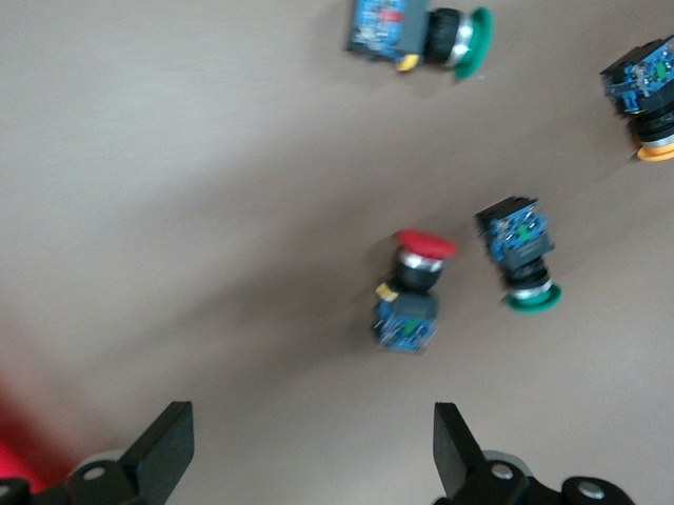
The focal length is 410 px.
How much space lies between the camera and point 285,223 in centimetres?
26.3

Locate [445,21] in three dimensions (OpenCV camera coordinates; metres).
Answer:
(0.061, -0.135, 0.232)

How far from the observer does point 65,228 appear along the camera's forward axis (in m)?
0.234

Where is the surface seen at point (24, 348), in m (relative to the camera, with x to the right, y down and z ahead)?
(-0.191, 0.056, 0.245)

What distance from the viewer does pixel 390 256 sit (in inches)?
11.27

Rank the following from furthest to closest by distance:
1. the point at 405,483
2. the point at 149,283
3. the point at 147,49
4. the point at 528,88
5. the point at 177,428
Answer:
the point at 405,483 → the point at 528,88 → the point at 149,283 → the point at 147,49 → the point at 177,428

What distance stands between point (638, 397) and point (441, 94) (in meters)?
0.341

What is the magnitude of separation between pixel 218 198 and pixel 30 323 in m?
0.135

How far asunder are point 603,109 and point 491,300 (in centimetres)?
16.2

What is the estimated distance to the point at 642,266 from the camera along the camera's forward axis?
34.2 cm

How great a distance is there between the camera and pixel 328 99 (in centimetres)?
24.9

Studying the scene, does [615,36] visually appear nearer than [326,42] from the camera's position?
No

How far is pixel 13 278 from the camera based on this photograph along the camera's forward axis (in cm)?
23.5

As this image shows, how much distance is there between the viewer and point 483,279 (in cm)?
30.9

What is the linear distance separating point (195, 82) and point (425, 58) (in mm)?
137

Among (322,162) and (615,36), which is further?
(615,36)

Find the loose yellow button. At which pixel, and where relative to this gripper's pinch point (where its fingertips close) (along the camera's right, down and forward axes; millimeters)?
(647, 100), offset (217, -168, 108)

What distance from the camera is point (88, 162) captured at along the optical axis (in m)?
0.228
